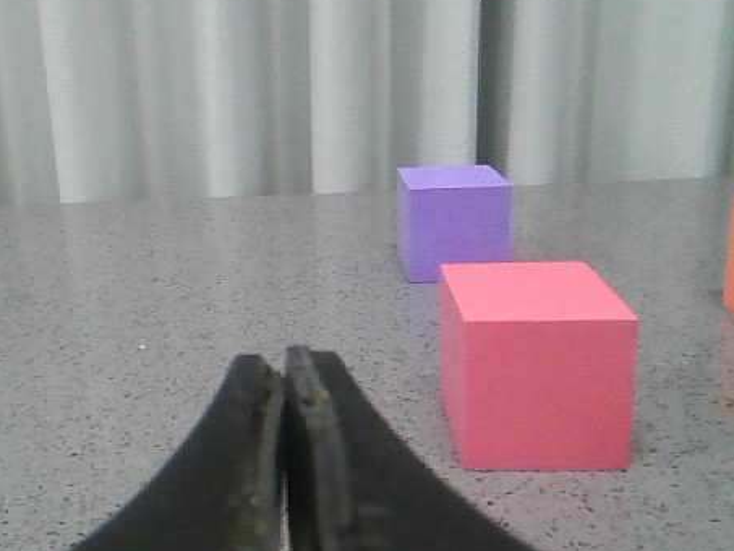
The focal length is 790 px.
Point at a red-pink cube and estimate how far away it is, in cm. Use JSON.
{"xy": [537, 337], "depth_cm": 28.0}
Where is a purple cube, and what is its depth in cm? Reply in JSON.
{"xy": [454, 208], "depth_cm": 47.3}
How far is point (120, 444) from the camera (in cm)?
32.4
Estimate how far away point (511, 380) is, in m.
0.285
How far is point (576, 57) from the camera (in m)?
0.711
